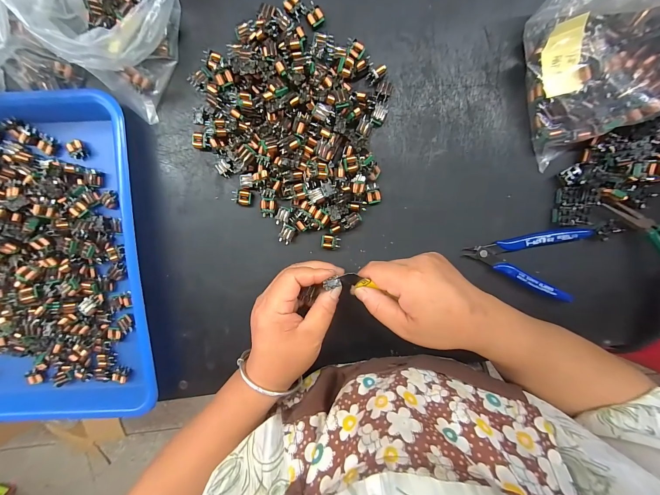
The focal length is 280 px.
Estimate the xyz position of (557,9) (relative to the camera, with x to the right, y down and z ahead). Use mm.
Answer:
(199, -208, 243)

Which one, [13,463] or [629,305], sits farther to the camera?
[13,463]

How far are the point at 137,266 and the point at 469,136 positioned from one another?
0.37 m

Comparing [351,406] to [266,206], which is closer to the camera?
[351,406]

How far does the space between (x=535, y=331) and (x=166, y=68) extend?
427 mm

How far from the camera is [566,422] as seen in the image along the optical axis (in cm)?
21.3

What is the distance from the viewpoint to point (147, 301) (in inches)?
12.14

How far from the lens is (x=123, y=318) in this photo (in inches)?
11.87

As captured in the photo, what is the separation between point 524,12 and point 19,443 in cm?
181.7

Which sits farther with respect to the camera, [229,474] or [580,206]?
[580,206]

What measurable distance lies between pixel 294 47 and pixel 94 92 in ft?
0.62

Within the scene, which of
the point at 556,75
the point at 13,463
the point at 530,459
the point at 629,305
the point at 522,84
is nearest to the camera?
the point at 530,459

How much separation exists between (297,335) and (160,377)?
0.20 m

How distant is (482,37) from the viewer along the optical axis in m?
0.28

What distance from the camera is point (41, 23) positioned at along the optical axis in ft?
0.73

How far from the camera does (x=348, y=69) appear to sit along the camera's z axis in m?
0.26

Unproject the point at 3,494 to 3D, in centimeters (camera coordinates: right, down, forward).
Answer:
(-124.9, 94.7, 106.5)

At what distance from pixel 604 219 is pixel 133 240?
48.4cm

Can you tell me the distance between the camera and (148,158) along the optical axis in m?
0.29

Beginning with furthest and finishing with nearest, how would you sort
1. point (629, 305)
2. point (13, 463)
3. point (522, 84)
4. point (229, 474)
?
point (13, 463) > point (629, 305) > point (522, 84) > point (229, 474)

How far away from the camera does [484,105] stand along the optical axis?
28.3cm

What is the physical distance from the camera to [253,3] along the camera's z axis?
273mm

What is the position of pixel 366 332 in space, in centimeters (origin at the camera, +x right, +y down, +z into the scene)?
(3.9, 9.1, 29.8)
